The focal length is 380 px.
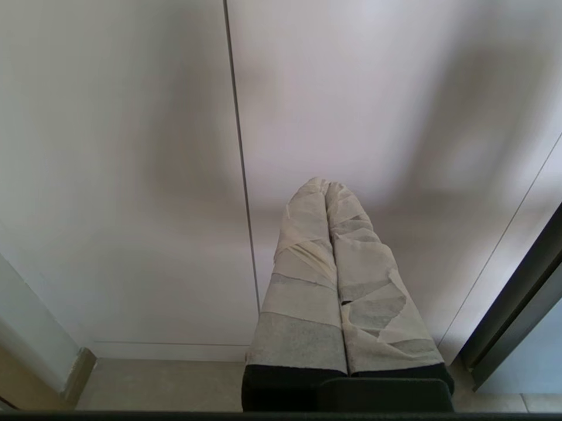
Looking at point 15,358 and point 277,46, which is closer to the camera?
point 277,46

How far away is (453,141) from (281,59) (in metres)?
0.267

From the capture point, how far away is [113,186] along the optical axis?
0.585 meters

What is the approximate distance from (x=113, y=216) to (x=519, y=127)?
0.627m

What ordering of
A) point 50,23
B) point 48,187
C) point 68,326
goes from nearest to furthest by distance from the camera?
point 50,23, point 48,187, point 68,326

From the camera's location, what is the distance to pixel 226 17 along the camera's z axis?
412 mm

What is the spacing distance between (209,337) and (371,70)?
2.435 feet

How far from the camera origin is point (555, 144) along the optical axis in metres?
0.527

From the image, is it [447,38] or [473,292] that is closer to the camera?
[447,38]

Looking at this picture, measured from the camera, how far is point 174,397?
970 millimetres

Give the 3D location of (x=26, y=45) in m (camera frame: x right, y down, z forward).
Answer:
(-0.287, -0.186, 0.437)

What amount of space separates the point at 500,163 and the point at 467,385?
745mm

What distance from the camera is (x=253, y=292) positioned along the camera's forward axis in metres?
0.802

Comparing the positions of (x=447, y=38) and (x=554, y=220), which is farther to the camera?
(x=554, y=220)

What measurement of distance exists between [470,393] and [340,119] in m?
0.909

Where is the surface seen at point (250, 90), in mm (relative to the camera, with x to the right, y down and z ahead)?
(-37, -148, 472)

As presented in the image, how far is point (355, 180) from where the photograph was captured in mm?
577

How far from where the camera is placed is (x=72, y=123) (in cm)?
50.9

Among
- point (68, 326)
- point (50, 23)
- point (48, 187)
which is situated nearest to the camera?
point (50, 23)

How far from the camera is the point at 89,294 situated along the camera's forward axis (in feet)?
2.642

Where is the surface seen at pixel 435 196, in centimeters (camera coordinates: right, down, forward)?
(24.8, -2.3, 60.2)

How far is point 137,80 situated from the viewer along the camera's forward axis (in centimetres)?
46.5

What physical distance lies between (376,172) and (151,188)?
342 mm
